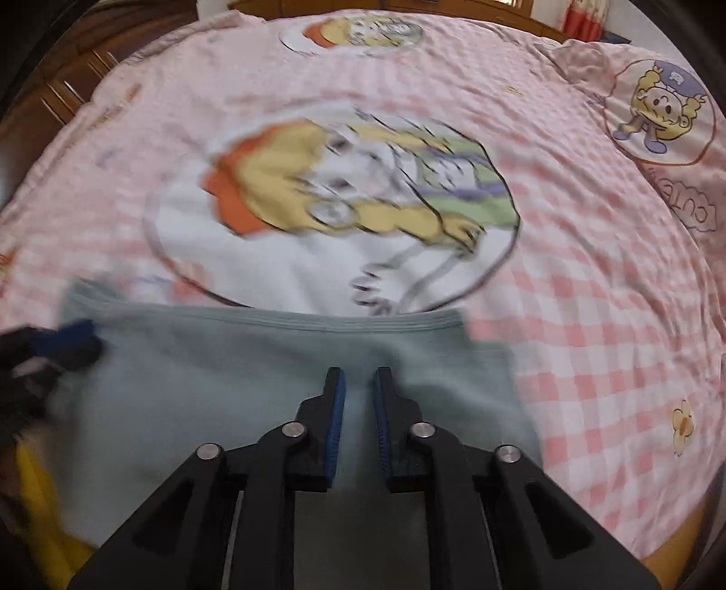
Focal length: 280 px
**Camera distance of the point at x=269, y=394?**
119 mm

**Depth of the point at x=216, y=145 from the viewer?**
238 mm

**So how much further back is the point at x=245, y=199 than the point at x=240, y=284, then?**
38 mm

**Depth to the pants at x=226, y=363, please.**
123 mm

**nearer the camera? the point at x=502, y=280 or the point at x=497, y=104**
The point at x=502, y=280

